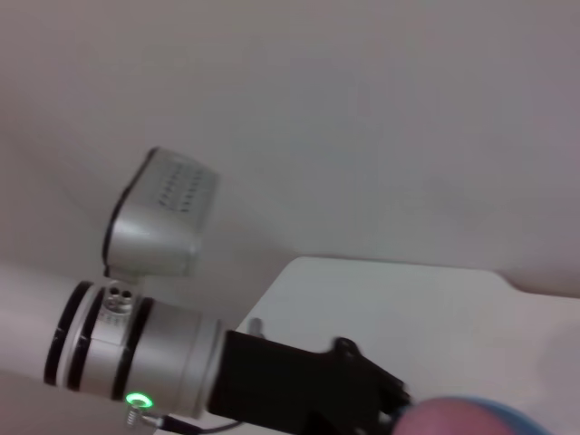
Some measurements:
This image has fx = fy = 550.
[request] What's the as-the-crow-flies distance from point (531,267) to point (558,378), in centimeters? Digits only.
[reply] 12.2
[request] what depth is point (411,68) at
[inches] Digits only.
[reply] 16.4
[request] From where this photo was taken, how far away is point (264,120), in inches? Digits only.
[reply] 22.9
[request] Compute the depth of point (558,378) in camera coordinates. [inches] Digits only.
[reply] 17.3
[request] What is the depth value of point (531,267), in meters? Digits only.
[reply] 0.529
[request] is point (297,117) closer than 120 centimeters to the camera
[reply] yes
